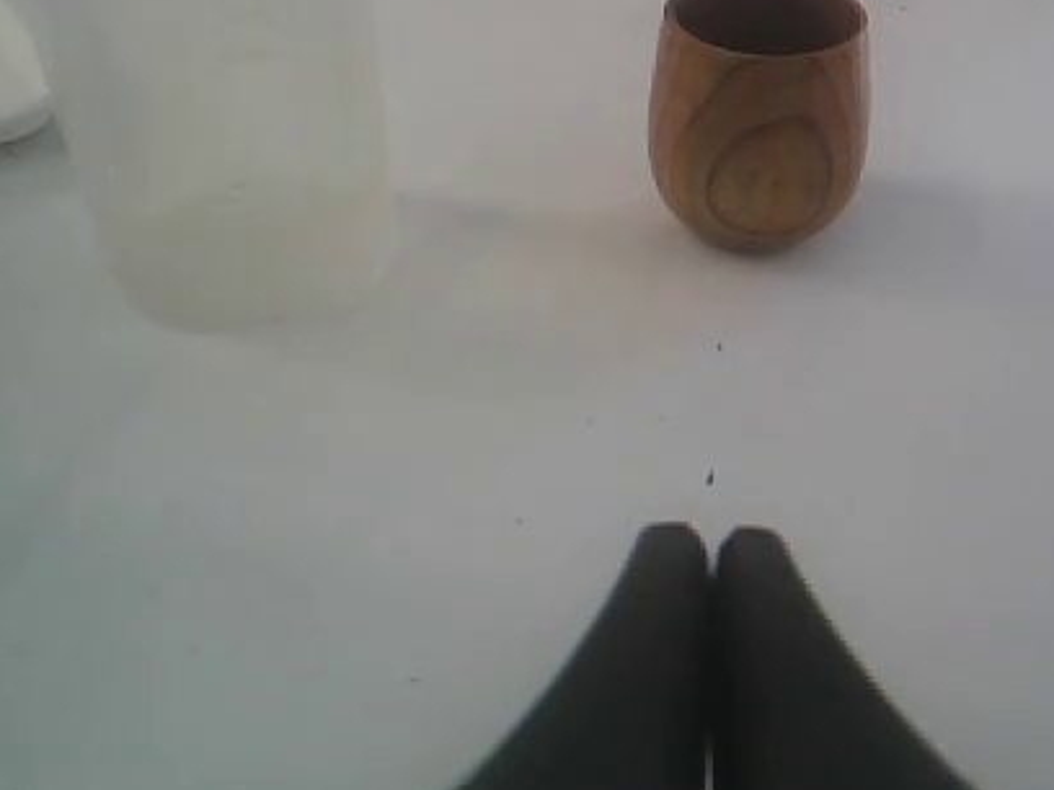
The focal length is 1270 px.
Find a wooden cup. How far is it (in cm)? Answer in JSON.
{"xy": [760, 99], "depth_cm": 41.7}
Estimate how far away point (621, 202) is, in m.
0.504
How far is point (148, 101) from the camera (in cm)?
35.7
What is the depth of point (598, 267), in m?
0.467
